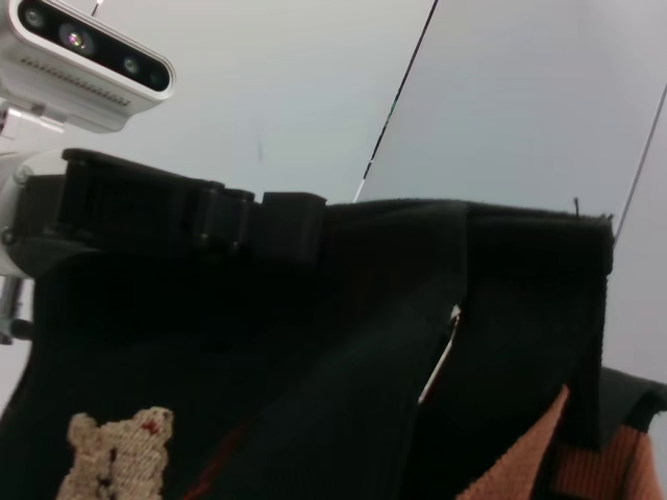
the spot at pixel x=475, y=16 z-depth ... 906 millimeters
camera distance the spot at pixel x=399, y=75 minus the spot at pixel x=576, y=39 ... 223 millimeters
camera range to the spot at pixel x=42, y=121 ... 315 millimeters
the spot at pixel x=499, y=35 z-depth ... 851 millimeters
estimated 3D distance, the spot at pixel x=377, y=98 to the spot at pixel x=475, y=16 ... 178 millimeters
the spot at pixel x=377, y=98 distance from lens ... 952 millimeters
